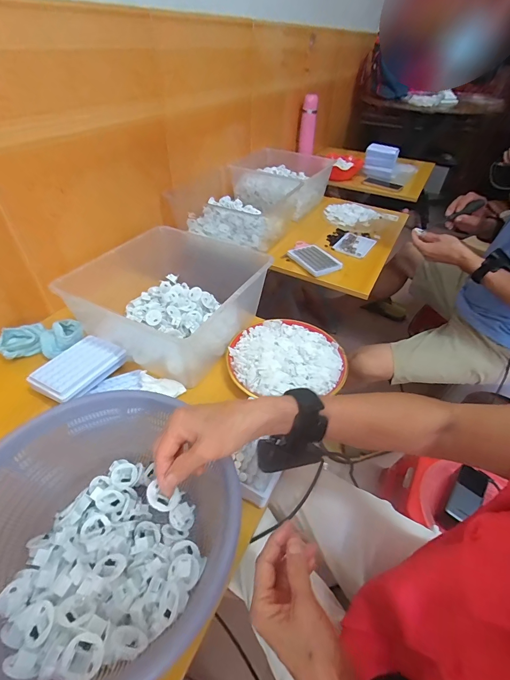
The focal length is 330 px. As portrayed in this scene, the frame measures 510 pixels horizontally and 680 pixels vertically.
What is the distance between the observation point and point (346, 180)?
135.3cm

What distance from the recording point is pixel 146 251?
0.72m

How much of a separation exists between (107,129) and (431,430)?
0.77 m

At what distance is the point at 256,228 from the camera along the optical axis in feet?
3.17

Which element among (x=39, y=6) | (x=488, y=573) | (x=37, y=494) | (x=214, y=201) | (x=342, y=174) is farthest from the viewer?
(x=342, y=174)

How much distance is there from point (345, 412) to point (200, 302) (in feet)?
1.49

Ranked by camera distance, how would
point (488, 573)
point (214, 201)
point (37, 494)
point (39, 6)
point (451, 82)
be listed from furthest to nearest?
point (451, 82) > point (214, 201) > point (39, 6) > point (37, 494) > point (488, 573)

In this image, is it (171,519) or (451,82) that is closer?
(171,519)

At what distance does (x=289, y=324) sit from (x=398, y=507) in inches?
18.03

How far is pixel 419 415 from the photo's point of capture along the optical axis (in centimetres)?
32.5

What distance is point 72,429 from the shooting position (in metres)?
0.41

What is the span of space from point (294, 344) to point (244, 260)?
1.012ft

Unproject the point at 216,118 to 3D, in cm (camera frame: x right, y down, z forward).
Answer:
(-12.2, -70.7, 104.4)

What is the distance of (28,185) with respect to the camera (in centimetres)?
59.7

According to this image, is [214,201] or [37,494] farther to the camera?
[214,201]

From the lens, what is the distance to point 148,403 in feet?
1.40

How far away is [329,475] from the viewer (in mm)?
495

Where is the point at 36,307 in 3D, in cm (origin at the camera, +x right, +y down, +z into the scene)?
(-45.1, -6.7, 67.3)

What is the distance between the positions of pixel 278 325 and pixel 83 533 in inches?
17.65

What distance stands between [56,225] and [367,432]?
2.347 feet

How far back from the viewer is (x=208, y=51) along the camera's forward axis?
0.82 metres

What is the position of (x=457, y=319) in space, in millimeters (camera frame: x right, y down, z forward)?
(560, -57, 903)

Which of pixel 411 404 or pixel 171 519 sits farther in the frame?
pixel 171 519
